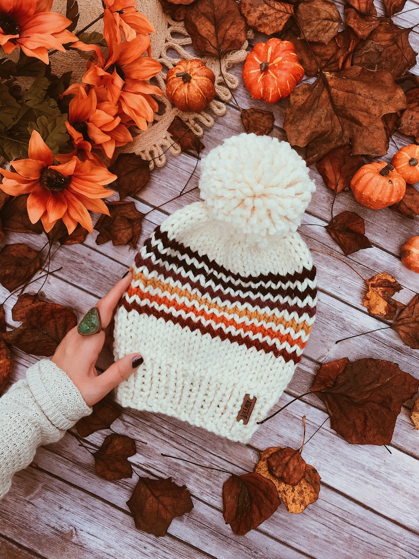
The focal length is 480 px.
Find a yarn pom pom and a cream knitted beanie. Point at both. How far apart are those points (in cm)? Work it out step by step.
Yarn pom pom: pixel (256, 184), depth: about 51.7 cm
Cream knitted beanie: pixel (224, 292), depth: about 61.4 cm
Difference in the image plane: about 12.4 cm
Depth difference = 61.4 - 51.7 = 9.7 cm
Total distance = sqrt(difference in the image plane^2 + depth difference^2) = sqrt(12.4^2 + 9.7^2) = 15.7 cm
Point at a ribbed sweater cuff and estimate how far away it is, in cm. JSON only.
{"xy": [56, 394], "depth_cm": 57.7}
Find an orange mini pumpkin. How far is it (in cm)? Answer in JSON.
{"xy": [272, 70], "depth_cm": 62.9}
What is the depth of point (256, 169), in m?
0.520
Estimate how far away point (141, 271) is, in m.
0.605
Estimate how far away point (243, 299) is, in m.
0.615
